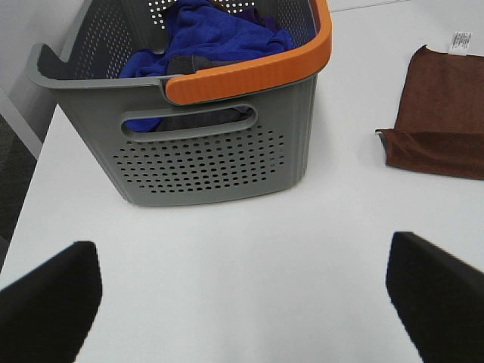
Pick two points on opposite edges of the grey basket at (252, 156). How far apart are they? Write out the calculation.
Actual span ≈ 29.4 cm
Opposite edges: (37, 44), (301, 176)
Span in the image = √((301 − 37)² + (176 − 44)²) = 295 px
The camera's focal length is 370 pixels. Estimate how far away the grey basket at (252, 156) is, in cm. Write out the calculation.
Depth = focal length × actual span ÷ span in the image = 370 × 29.4 ÷ 295 = 36.9 cm
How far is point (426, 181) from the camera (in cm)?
43.2
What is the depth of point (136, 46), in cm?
61.6
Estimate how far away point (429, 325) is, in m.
0.10
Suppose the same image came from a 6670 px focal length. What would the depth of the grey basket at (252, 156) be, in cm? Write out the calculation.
Depth = focal length × actual span ÷ span in the image = 6670 × 29.4 ÷ 295 = 664.7 cm
